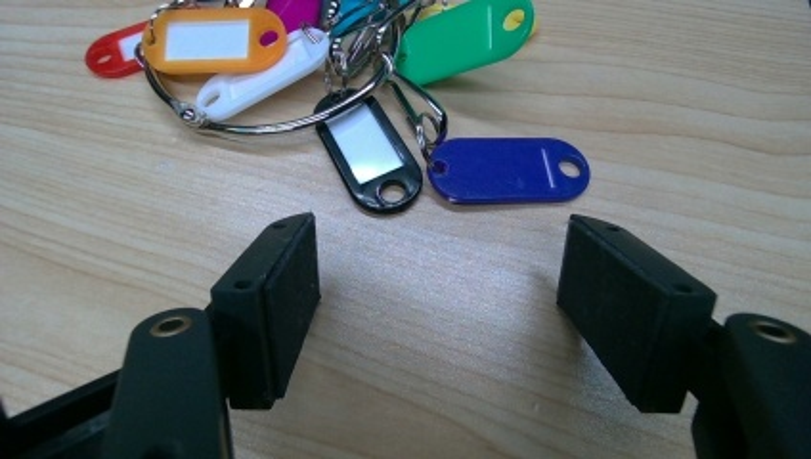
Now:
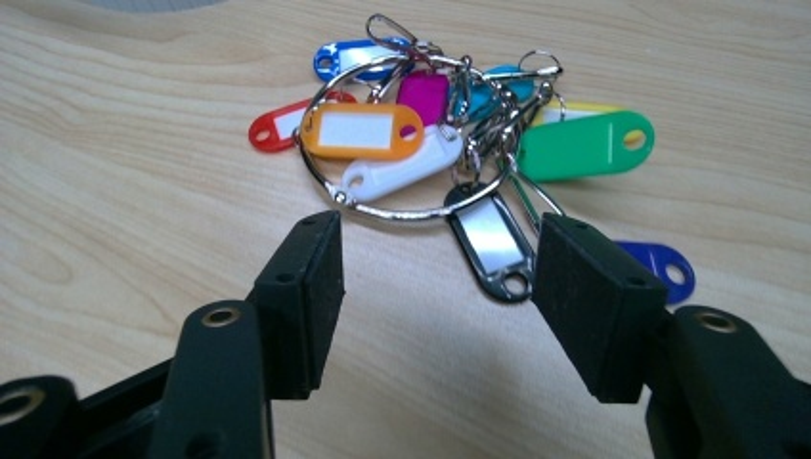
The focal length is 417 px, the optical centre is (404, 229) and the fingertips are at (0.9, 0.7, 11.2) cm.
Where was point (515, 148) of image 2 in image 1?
[392, 49]
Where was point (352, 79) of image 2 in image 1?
out of view
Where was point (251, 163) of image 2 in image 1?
[89, 90]
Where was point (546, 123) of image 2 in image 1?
[424, 19]
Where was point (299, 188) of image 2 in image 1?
[147, 113]
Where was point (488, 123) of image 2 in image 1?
[361, 23]
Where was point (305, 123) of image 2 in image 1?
[146, 36]
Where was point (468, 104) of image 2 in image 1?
[339, 5]
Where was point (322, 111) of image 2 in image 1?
[166, 21]
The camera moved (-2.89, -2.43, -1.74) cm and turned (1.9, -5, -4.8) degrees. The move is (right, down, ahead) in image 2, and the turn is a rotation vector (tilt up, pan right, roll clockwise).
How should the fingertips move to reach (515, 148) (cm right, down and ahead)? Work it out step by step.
Match in image 1: (392, 49)
Lens distortion: small
With the camera's turn undone = (392, 49) rotated by (-1.9, 5, 4.8) degrees = (443, 66)
Shift in y = 66 - 148 = -82 px
Pixels from centre = 66 - 229 = -163 px
Depth = (focal length × move down - pixels from centre × move ahead) / shift = (417 × (-2.43) - (-163) × (-1.74)) / (-82) = (-1013.31 - 283.62) / (-82) = -1296.93 / (-82) = 15.8 cm
Right of the camera = (x - centre x) × depth / focal length = (515 - 404) × 15.8 / 417 = 4.2 cm
Down from the camera = (y - centre y) × depth / focal length = (148 - 229) × 15.8 / 417 = -3.1 cm
From the fingertips = (right, down, depth) - fingertips = (4.2, -3.1, 15.8) - (0.9, 0.7, 11.2) = (3.3, -3.8, 4.6) cm
Between the fingers? no
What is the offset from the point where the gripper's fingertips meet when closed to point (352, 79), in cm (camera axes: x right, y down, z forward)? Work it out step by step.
Match in image 1: out of view, so can't triangulate
Estimated depth ≈ 18.9 cm
Right of the camera = (x - centre x) × depth / focal length = (352 - 404) × 18.9 / 417 = -2.4 cm
Down from the camera = (y - centre y) × depth / focal length = (79 - 229) × 18.9 / 417 = -6.8 cm
From the fingertips = (right, down, depth) - fingertips = (-2.4, -6.8, 18.9) - (0.9, 0.7, 11.2) = (-3.3, -7.5, 7.7) cm
Between the fingers? no
